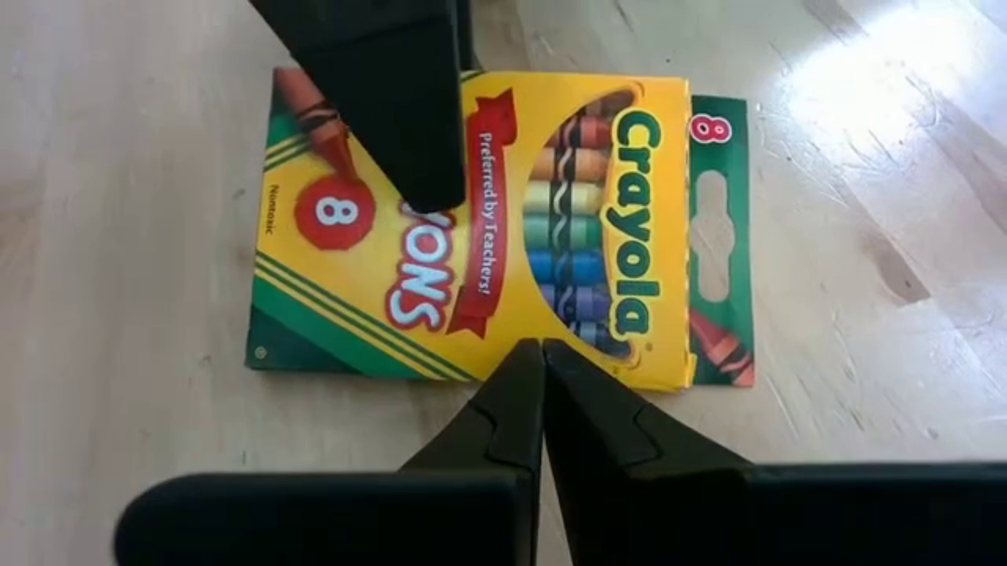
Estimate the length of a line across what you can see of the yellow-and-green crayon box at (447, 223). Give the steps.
Physical size ≈ 9.5 cm
Edge pixels: (259, 216), (687, 234)
Apparent size = √((687 − 259)² + (234 − 216)²) = 428 px
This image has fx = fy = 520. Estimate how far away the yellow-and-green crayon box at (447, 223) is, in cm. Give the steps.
Distance = focal length × physical size / apparent size = 520 × 9.5 / 428 = 11.5 cm
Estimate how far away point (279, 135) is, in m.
0.118
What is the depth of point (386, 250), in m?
0.113
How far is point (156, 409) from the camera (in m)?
0.117
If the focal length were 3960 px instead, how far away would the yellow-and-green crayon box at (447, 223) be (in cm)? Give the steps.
Distance = focal length × physical size / apparent size = 3960 × 9.5 / 428 = 87.9 cm
